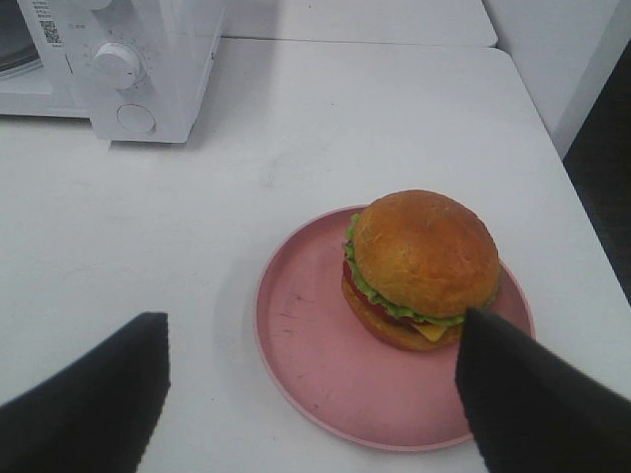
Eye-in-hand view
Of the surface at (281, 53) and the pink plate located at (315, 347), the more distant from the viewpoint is the surface at (281, 53).
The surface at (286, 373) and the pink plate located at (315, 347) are 3.0 cm apart.
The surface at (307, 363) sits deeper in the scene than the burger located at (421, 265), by 5.4 cm.
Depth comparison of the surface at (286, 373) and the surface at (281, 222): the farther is the surface at (281, 222).
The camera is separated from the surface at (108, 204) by 47.9 cm.
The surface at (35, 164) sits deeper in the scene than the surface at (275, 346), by 13.1 cm.
